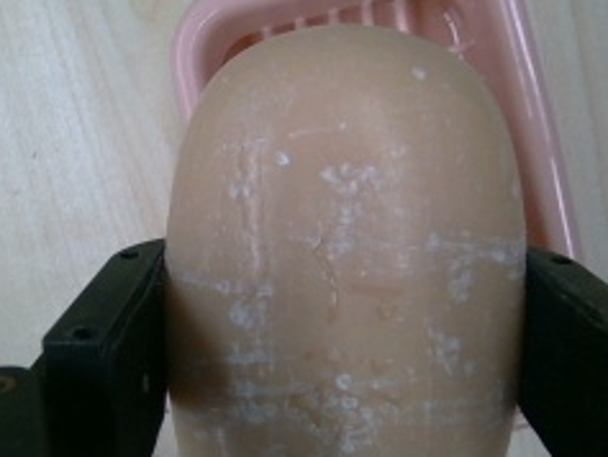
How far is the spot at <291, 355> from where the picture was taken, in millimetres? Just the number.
72
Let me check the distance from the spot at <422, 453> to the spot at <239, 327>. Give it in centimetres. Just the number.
3
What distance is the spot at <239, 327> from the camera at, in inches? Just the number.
3
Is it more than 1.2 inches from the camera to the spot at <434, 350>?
Yep.
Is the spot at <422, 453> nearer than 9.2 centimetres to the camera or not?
Yep.
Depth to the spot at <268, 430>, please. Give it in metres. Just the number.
0.07
